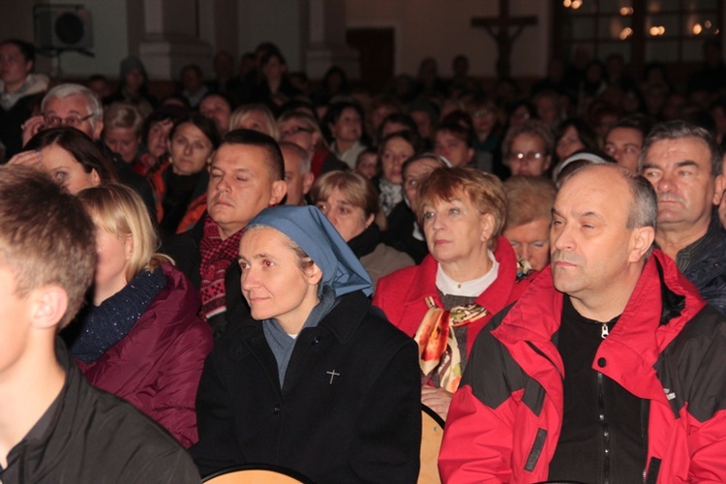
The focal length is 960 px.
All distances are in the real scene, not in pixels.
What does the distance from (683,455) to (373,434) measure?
34.6 inches

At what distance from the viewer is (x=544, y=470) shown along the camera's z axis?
2781 millimetres

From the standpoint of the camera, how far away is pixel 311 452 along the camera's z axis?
2.86 metres

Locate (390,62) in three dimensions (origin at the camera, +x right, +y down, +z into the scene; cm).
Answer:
(58, -376, 2008)

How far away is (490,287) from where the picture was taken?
12.5ft

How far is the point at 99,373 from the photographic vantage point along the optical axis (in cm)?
315

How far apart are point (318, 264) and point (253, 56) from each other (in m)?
10.1

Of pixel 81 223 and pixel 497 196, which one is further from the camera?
pixel 497 196

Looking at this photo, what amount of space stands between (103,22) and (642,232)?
932 centimetres

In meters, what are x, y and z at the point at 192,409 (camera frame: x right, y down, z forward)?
(-0.57, 0.56, 3.20)

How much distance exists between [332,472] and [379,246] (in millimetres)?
2098

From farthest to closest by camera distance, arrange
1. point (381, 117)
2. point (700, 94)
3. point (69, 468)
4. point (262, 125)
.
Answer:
point (700, 94) → point (381, 117) → point (262, 125) → point (69, 468)

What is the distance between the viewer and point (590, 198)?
115 inches

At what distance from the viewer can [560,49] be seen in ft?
64.0

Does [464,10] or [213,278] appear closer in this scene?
[213,278]

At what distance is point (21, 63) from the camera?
7480 mm

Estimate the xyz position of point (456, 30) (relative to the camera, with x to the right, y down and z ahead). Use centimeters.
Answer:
(192, -435, 1973)

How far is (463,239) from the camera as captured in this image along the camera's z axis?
12.6 ft

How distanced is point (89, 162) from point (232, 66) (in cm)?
892

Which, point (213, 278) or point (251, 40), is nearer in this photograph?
point (213, 278)

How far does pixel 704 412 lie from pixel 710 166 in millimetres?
1642

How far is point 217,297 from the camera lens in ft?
13.7

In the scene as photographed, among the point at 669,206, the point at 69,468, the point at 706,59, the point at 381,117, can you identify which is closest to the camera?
the point at 69,468
